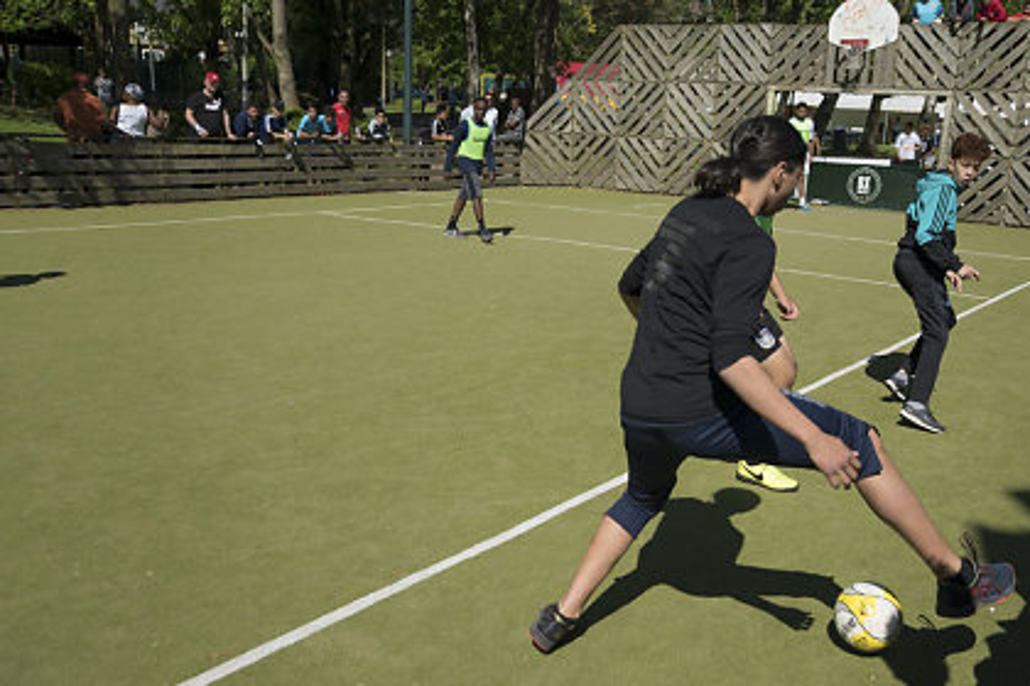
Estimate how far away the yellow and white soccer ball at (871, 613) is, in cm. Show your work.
Edge pixels: (867, 581), (867, 654)
True size ≈ 30.4 cm
Apparent size = 654 − 581 = 73 px
Focal length ≈ 960 px
Depth = focal length × true size ÷ apparent size = 960 × 30.4 ÷ 73 = 399.8 cm
